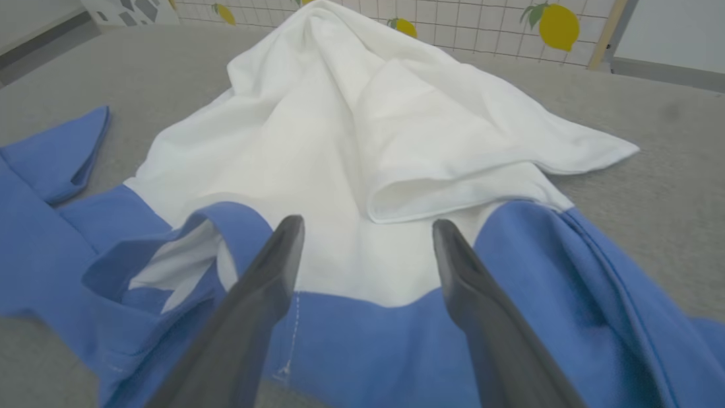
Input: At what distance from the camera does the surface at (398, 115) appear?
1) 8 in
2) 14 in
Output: 1
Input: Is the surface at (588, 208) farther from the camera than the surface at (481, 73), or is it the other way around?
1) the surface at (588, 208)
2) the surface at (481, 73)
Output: 2
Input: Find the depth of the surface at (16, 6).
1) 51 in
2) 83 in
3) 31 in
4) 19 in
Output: 1
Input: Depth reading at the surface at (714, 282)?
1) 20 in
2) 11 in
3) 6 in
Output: 3
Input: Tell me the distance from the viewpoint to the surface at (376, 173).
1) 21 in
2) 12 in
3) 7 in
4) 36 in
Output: 3
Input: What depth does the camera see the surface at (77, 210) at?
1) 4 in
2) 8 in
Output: 2
